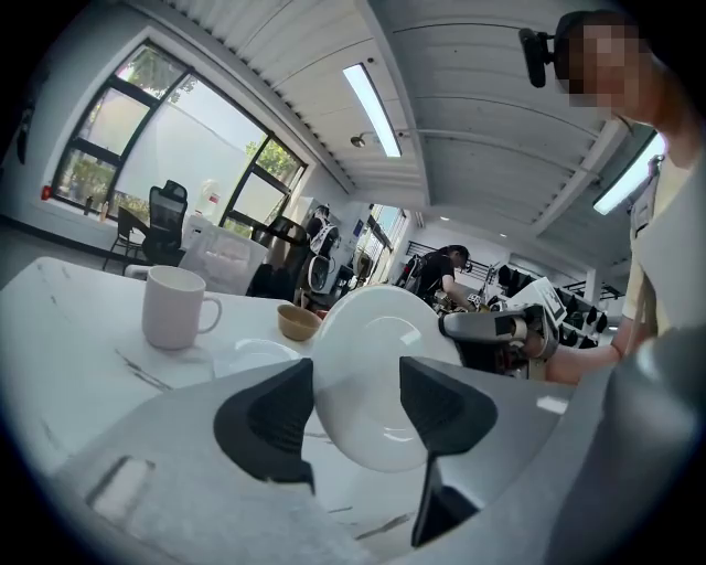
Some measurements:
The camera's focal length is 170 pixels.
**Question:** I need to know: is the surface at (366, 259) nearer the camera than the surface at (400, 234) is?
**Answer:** Yes.

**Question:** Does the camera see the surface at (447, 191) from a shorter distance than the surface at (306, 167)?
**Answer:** Yes.

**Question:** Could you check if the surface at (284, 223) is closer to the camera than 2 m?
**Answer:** Yes.

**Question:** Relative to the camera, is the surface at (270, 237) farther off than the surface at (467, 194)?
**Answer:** No.

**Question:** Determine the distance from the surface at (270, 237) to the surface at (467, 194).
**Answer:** 2.9 m.

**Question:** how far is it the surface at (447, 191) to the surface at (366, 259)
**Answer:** 2.2 m.

